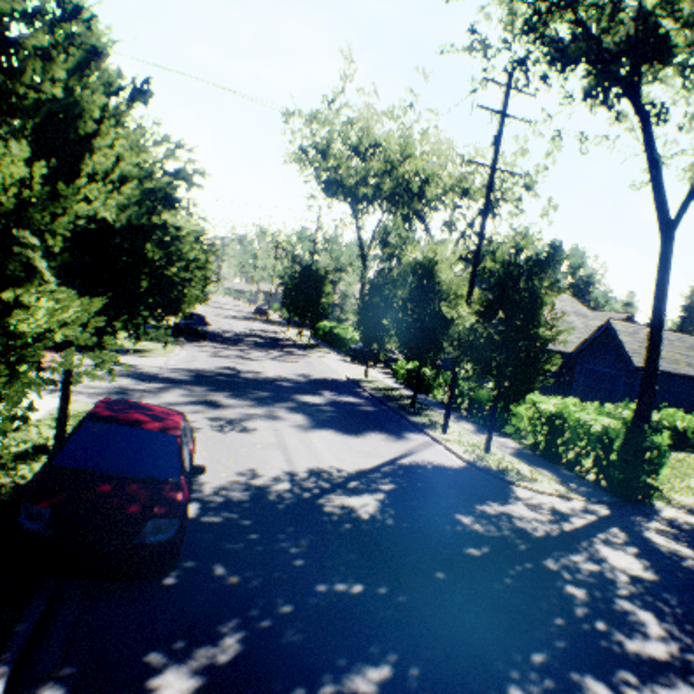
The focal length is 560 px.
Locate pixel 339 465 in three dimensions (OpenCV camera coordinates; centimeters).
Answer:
(-15, 294, 1371)

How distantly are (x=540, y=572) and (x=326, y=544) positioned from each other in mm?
3633

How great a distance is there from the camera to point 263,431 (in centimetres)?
1600

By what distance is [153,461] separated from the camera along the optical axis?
26.7 ft

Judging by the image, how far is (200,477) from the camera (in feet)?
37.7

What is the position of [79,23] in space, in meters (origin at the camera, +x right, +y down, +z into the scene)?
(-10.80, -13.18, 25.50)

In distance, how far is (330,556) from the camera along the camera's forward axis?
861cm

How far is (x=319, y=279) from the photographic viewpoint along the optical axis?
46.9m

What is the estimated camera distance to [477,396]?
76.2 ft

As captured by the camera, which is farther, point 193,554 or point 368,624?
point 193,554

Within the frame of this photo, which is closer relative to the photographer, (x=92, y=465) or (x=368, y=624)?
(x=368, y=624)

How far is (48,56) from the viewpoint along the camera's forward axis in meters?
5.31

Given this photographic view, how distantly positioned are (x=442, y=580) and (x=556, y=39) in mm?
19429

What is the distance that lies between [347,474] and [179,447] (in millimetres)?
5359

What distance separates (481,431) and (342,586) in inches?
549

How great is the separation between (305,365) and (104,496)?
88.3ft

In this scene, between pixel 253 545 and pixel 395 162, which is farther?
pixel 395 162

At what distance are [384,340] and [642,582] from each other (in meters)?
22.1

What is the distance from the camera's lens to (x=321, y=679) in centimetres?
569

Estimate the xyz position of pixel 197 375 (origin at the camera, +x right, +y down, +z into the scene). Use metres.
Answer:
(-6.02, 1.28, 23.84)

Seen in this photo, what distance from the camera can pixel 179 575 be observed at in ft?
24.7

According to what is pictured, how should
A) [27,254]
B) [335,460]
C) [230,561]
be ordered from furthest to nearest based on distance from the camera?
[335,460]
[230,561]
[27,254]

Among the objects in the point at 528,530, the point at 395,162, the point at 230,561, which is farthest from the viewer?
the point at 395,162
